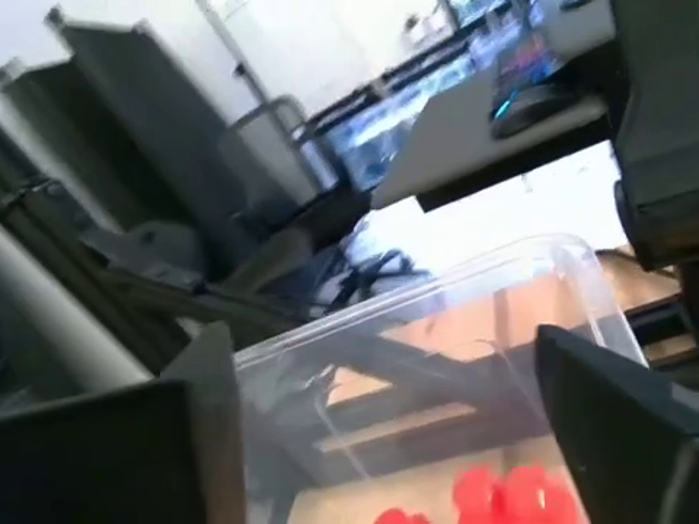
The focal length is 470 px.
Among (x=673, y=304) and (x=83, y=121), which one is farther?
(x=83, y=121)

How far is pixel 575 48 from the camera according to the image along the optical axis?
0.56 m

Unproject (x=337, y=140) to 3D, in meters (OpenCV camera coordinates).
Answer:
(-0.068, -0.757, 2.974)

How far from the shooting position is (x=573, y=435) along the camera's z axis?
0.287ft

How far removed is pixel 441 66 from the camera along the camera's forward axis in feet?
8.54

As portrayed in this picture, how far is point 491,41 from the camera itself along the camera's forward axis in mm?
2541

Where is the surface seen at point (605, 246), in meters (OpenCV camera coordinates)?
(0.244, -0.015, 0.427)

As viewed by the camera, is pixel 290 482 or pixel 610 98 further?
pixel 610 98

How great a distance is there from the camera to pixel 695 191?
0.21m

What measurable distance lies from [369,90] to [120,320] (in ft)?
8.78

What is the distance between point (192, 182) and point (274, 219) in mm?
411

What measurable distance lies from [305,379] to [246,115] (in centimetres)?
224.9

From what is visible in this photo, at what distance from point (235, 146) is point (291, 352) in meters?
2.19

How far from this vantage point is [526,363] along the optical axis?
0.27 meters

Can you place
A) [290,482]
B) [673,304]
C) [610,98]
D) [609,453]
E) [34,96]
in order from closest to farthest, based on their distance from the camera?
[609,453] < [673,304] < [290,482] < [610,98] < [34,96]

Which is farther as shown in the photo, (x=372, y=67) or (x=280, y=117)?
(x=372, y=67)

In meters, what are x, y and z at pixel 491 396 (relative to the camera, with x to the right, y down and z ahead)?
(0.092, 0.087, 0.296)

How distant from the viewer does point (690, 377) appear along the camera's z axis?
26.0cm

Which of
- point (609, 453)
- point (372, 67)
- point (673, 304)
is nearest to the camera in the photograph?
point (609, 453)

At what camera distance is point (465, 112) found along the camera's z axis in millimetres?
864

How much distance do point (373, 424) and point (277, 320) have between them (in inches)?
3.87

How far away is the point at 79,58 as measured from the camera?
6.792 ft

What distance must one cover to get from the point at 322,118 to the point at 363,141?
0.950 feet
